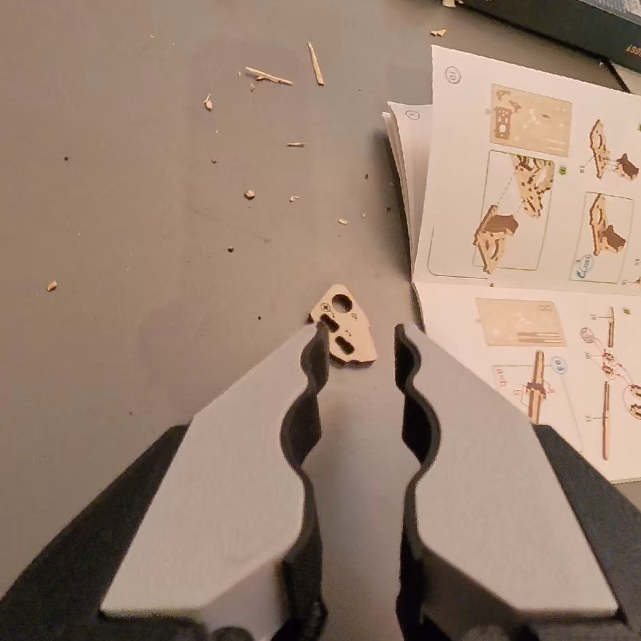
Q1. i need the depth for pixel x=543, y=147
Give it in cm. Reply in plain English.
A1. About 20.6cm.

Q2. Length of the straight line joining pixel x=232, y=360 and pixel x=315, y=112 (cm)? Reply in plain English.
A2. About 13.0cm apart.

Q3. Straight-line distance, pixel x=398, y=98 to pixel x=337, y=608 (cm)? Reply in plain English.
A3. Best guess: 23.0cm.

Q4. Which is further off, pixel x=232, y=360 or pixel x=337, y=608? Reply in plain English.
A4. Pixel x=232, y=360 is farther.

